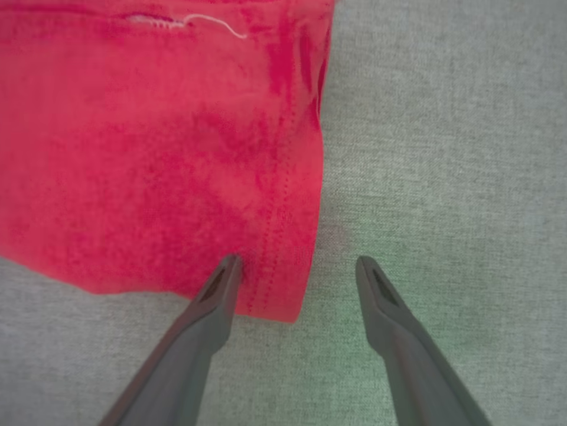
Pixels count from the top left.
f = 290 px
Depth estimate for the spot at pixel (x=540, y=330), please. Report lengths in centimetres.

Approximately 11.7 centimeters.

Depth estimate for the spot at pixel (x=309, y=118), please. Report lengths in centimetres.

Approximately 11.4 centimeters.

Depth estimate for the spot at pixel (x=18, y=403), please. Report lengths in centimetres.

Approximately 11.5 centimeters.

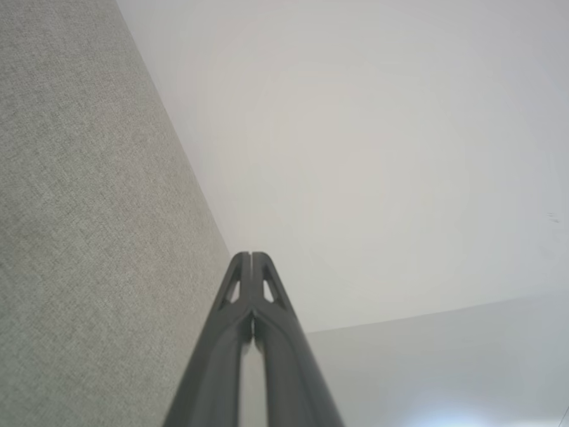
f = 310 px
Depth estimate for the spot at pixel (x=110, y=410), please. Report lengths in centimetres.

Approximately 17.3 centimeters.

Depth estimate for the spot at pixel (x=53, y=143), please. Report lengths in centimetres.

Approximately 18.2 centimeters.

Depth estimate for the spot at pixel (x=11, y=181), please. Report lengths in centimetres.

Approximately 14.9 centimeters.

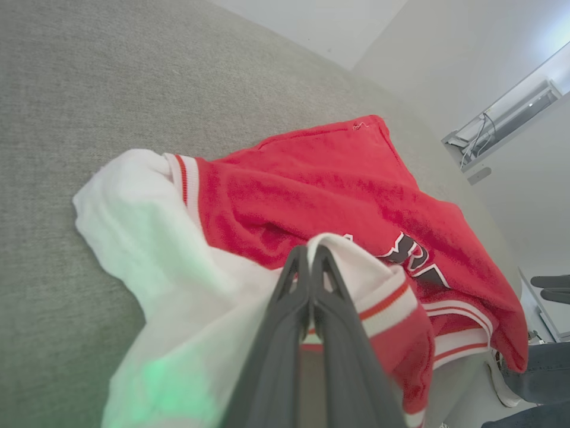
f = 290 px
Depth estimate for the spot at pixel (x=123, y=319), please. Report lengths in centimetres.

Approximately 12.6 centimeters.

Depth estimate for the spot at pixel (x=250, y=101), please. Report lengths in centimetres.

Approximately 24.9 centimeters.

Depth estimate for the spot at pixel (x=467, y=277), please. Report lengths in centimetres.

Approximately 23.8 centimeters.

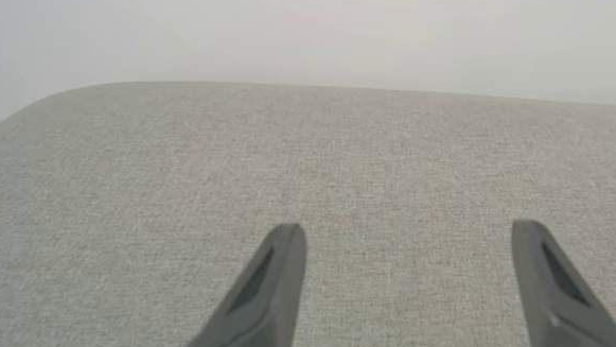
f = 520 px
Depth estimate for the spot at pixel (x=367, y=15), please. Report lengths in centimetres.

Approximately 62.3 centimeters.

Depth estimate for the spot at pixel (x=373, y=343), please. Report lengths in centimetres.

Approximately 23.8 centimeters.

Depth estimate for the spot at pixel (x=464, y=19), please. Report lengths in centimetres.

Approximately 60.8 centimeters.

